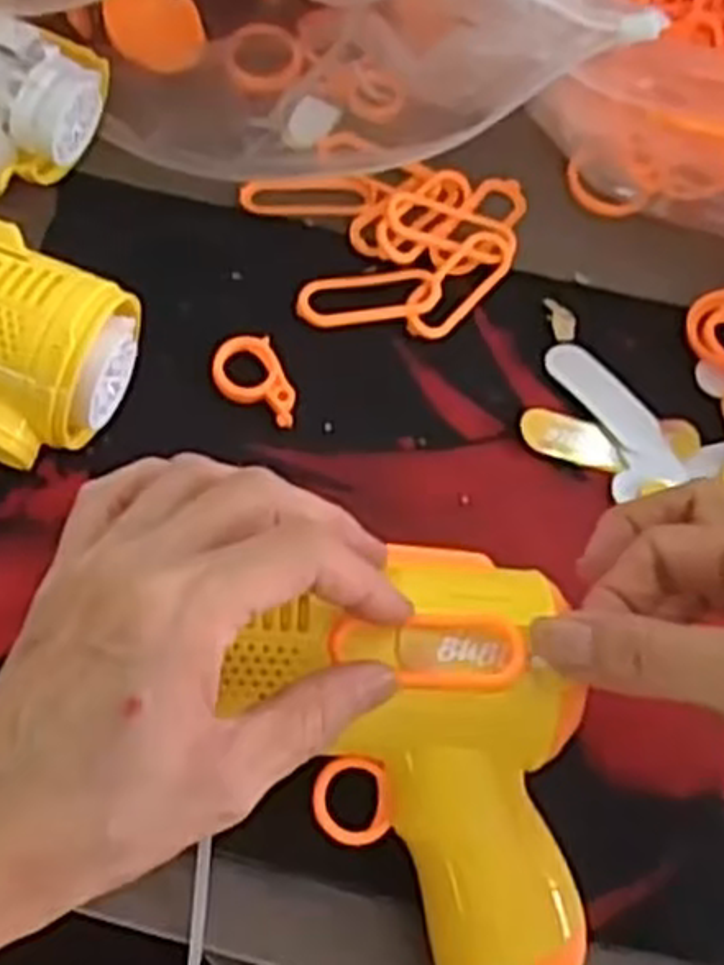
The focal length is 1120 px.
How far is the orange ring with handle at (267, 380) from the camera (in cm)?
40.6
